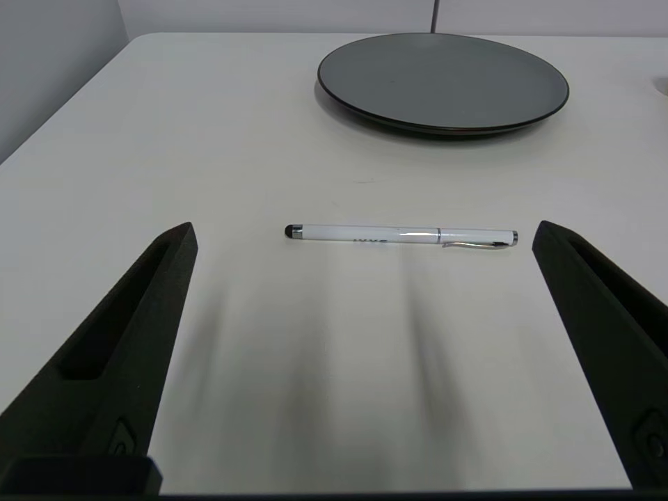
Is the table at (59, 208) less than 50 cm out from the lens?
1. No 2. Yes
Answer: 2. Yes
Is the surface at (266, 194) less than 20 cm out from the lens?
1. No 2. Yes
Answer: 1. No
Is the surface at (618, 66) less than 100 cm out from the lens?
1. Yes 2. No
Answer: 1. Yes
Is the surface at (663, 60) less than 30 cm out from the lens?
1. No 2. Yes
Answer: 1. No
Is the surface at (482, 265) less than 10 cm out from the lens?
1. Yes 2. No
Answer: 2. No
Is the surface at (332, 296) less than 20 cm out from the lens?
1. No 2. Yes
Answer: 1. No
